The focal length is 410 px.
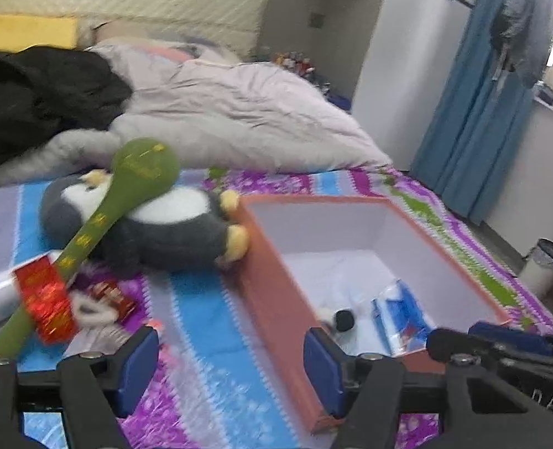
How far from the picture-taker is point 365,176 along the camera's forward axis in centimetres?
110.3

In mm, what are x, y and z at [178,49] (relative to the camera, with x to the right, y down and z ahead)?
(-359, -669, 1445)

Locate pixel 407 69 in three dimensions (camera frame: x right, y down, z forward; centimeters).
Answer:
(77.5, -89.6, 220.7)

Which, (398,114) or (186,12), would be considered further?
(398,114)

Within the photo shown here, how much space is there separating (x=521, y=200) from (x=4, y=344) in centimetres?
263.9

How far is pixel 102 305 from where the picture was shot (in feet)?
1.643

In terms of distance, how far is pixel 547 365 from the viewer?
5.47 inches

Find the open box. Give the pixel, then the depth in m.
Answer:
[349, 247], 0.789 m

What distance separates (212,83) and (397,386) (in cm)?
127.2

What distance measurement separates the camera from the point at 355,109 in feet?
7.228

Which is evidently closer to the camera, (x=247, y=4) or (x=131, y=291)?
(x=131, y=291)

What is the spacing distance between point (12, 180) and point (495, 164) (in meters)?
2.469

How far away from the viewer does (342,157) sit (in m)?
1.099

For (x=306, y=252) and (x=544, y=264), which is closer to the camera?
(x=306, y=252)

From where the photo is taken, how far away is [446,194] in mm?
2499

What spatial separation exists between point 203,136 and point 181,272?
350 mm

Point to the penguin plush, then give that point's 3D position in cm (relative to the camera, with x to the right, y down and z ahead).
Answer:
(156, 225), at (-16.6, 0.0, 55.8)

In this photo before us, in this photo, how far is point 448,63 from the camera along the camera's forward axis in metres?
2.325

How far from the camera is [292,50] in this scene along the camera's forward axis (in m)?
2.276
